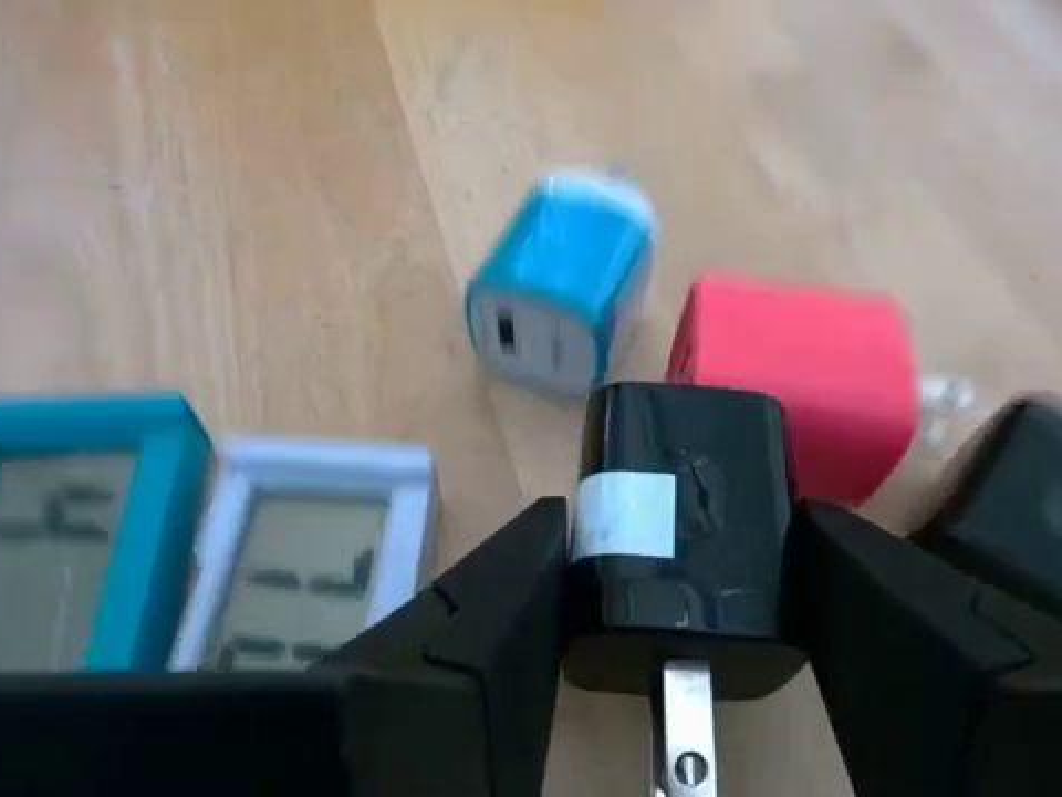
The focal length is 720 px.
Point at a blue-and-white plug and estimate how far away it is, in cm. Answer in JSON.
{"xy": [556, 286], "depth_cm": 12.9}
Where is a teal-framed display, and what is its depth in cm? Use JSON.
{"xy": [51, 572], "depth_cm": 10.3}
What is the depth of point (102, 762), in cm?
3.6
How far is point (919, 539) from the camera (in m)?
0.114
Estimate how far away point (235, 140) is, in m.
0.180
